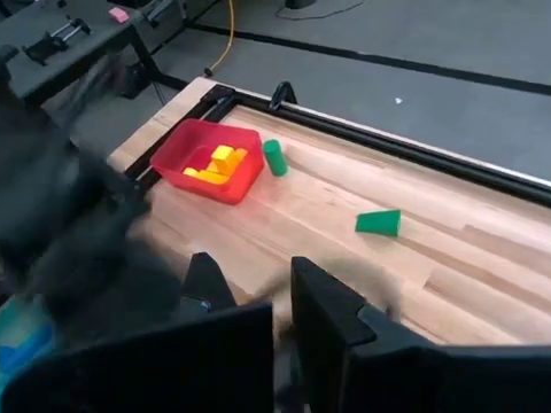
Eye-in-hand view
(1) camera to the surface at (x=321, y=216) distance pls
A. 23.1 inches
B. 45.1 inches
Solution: A
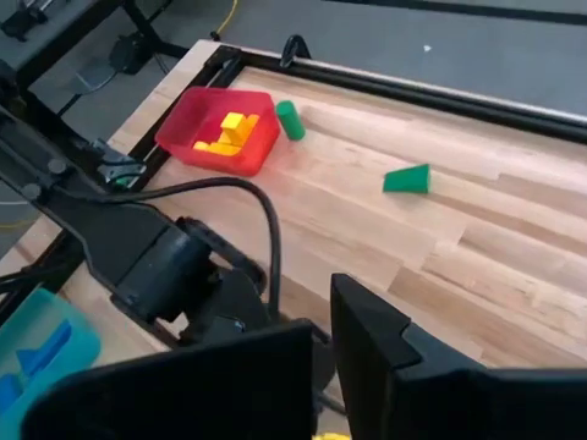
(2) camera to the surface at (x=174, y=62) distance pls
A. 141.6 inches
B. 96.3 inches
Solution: B
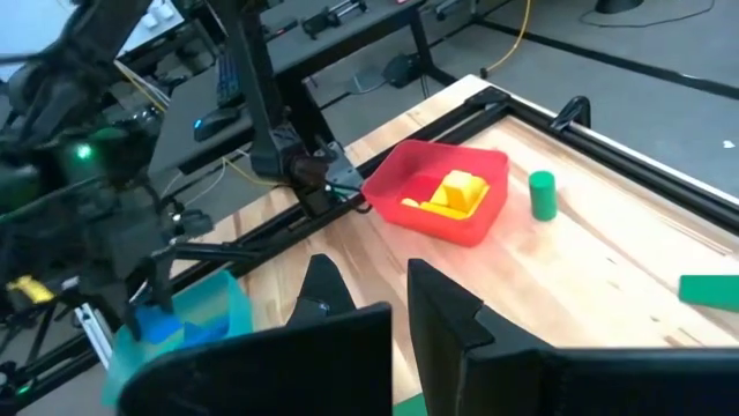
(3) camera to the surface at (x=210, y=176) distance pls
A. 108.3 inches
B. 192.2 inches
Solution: A
